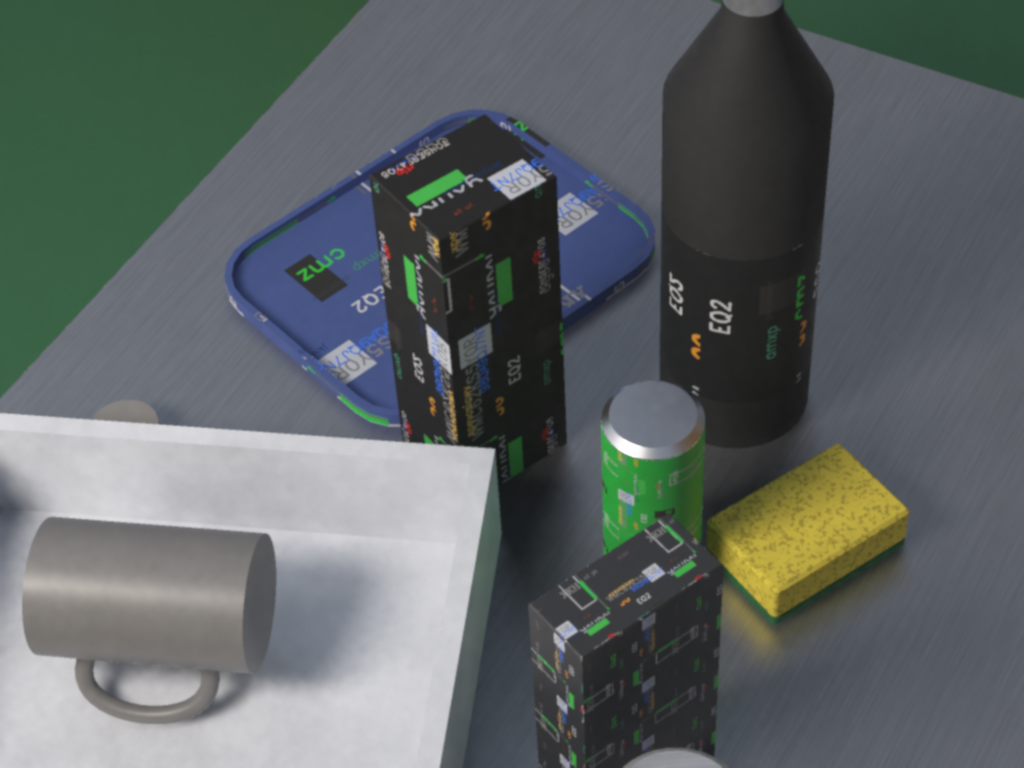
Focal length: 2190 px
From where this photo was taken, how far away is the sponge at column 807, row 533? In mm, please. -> 1189
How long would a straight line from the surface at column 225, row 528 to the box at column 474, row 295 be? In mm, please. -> 221
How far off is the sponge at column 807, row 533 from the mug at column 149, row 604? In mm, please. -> 355
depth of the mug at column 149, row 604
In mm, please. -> 1103
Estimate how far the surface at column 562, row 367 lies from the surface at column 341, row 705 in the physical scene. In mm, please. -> 225
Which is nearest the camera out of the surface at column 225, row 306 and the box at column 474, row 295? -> box at column 474, row 295
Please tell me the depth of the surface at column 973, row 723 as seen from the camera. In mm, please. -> 1142
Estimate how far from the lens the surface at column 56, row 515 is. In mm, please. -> 1257
